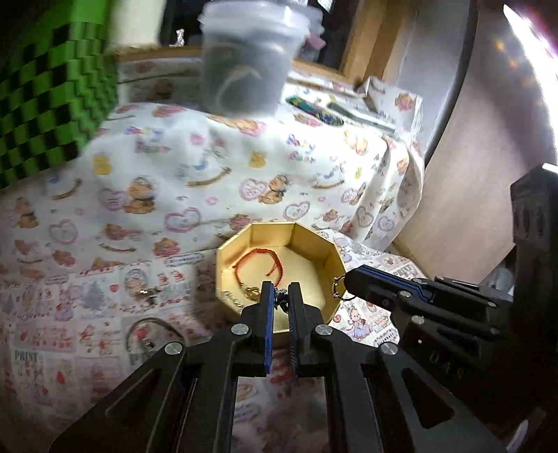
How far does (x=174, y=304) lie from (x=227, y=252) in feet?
0.25

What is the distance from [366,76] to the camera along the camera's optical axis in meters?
0.29

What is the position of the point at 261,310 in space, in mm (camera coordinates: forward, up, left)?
(95, -36, 7)

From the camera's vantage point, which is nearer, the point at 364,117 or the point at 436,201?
the point at 364,117

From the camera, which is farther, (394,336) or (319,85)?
(319,85)

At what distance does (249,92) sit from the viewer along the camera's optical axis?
0.15 m

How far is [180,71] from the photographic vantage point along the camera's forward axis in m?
0.17

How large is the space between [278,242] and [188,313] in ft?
0.42

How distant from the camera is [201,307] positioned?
18.7 cm

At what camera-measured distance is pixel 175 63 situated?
163 mm

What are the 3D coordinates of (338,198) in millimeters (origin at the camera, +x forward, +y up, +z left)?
(265, 44, -78)

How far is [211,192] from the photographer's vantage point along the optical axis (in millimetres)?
186

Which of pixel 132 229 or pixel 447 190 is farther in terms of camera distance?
pixel 447 190

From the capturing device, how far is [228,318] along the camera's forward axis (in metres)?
0.18

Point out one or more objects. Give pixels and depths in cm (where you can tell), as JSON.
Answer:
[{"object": "red bracelet", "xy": [259, 266]}, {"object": "gold box", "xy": [310, 240], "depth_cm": 23.6}]

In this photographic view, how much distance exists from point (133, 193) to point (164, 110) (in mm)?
76

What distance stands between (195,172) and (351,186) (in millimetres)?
184

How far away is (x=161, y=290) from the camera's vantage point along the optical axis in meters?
0.19
